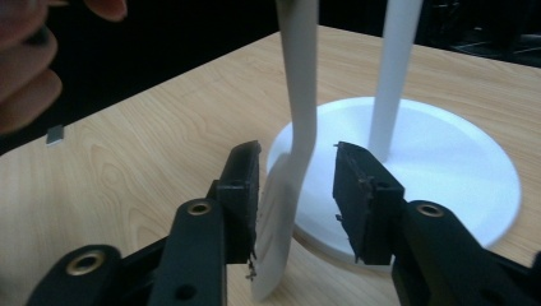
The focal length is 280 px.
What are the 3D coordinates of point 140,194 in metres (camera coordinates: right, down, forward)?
(-0.131, 0.042, 0.282)

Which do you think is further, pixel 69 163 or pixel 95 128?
pixel 95 128

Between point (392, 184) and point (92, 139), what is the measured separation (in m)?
0.41

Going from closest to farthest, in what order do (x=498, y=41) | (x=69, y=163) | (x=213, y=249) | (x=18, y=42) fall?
(x=213, y=249), (x=18, y=42), (x=69, y=163), (x=498, y=41)

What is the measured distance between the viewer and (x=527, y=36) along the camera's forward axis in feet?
5.15

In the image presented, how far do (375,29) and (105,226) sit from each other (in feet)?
5.73

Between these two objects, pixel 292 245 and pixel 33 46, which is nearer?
pixel 33 46

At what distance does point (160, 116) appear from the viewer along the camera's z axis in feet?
1.30

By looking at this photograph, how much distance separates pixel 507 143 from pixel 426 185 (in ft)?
0.35

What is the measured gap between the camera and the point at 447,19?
1.55 meters

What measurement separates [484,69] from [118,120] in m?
0.51

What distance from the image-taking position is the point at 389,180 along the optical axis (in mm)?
77

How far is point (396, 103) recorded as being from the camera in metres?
0.21

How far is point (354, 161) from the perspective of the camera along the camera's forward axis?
0.294 feet

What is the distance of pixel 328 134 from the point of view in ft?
0.95

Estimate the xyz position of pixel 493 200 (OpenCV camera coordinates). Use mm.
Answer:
(166, 35, 204)

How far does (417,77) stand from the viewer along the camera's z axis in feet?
1.21

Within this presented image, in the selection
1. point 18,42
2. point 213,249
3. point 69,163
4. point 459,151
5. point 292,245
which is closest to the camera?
point 213,249

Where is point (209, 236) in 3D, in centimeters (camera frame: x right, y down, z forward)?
(-1.3, 1.9, 6.2)

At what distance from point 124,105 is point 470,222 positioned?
18.29 inches

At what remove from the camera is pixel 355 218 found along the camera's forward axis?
0.08m

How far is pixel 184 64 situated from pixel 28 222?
0.40 metres

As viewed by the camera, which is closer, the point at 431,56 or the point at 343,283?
the point at 343,283
